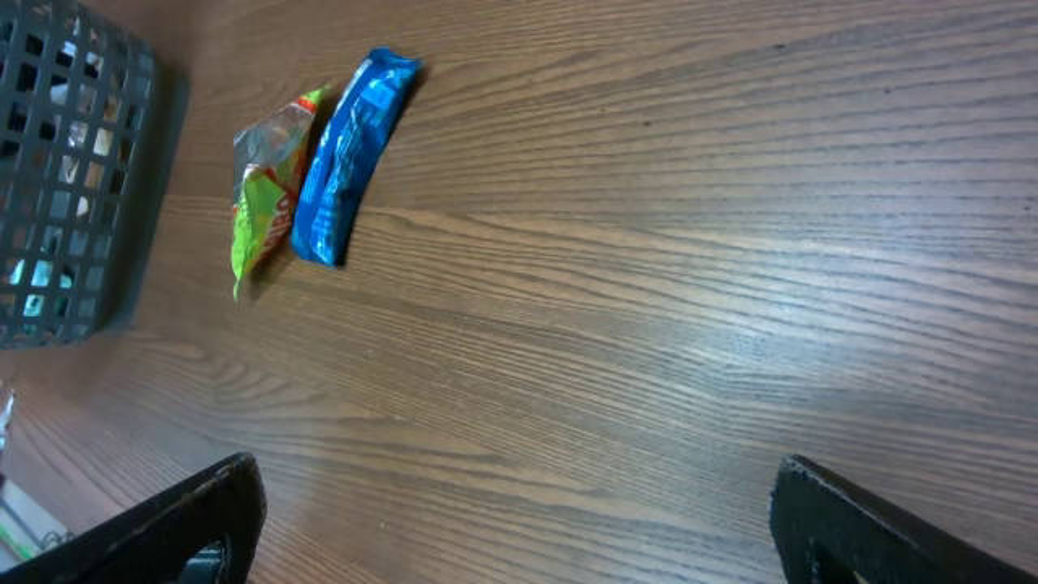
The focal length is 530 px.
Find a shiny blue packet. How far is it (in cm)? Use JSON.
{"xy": [362, 122], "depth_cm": 42.4}
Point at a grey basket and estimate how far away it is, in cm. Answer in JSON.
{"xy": [85, 143], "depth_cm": 52.3}
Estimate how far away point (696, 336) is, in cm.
30.6
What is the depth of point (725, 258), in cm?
30.3
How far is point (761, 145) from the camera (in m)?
0.300
